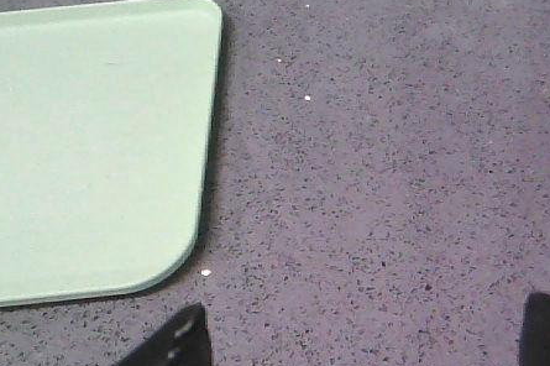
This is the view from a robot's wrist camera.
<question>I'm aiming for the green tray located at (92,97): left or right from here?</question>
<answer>left</answer>
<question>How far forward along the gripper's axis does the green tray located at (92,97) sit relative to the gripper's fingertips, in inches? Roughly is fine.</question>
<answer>12</answer>
